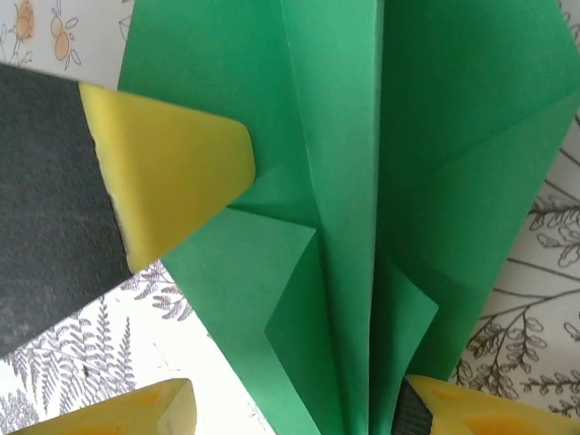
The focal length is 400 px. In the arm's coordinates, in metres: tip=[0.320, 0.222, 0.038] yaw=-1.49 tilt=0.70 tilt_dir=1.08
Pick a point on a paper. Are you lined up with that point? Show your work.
Paper: at (348, 254)
Spot straight below the gripper: (296, 392)
Error right in the picture ≈ 0.012 m
Error up in the picture ≈ 0.033 m
Picture right, in the arm's axes = (cos(yaw), sin(yaw)) = (cos(-1.49), sin(-1.49)) = (0.081, -0.997)
Picture up, in the arm's axes = (-sin(yaw), cos(yaw)) = (0.997, 0.081)
Move = error right * picture right + error up * picture up = 0.012 * (0.081, -0.997) + 0.033 * (0.997, 0.081) = (0.034, -0.009) m
Goal = tip + move = (0.320, 0.222) + (0.034, -0.009) = (0.354, 0.213) m
Distance to move = sqrt(0.034^2 + (-0.009)^2) = 0.035 m
Lined up (within 0.02 m)? 0.035 >= 0.02, so no
